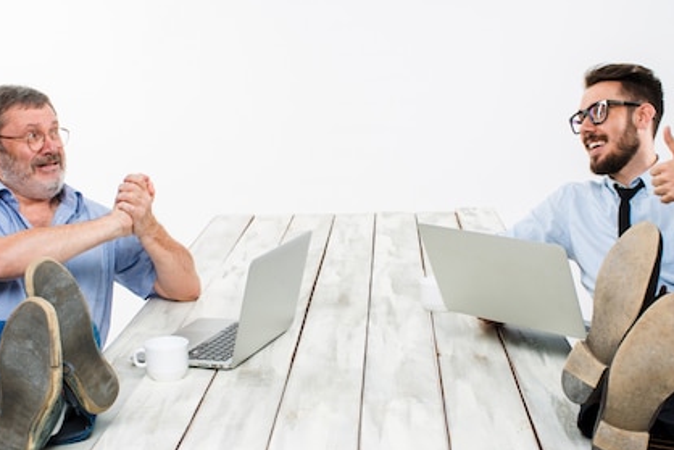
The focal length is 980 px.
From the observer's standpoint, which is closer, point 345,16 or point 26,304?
point 26,304

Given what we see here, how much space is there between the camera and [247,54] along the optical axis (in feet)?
18.4

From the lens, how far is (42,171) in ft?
8.41

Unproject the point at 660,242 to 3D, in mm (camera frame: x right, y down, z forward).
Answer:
(545, 30, 1639)

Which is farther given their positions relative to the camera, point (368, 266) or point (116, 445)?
point (368, 266)

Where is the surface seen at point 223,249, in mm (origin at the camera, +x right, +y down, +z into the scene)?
(-345, 74, 2976)

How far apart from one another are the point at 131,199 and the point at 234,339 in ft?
1.84

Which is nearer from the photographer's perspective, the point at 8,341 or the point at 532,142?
the point at 8,341

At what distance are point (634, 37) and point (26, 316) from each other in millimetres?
4547

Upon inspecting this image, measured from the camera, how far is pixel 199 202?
18.7 feet

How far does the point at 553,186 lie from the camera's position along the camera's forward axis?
5492 mm

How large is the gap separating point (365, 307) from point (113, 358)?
61 centimetres

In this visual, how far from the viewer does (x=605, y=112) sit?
2.58 metres

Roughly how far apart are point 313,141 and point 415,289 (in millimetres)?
3298

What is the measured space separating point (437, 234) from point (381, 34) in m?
3.68

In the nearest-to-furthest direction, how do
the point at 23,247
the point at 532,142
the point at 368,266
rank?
the point at 23,247 < the point at 368,266 < the point at 532,142

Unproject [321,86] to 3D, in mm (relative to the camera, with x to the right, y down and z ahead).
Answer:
(-87, -792, 5619)

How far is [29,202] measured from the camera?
8.69 ft

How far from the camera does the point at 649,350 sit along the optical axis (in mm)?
1426

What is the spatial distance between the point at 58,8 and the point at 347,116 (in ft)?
5.82

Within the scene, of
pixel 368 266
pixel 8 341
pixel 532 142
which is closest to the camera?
pixel 8 341

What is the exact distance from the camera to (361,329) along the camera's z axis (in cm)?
214

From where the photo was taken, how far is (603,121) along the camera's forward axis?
2591mm
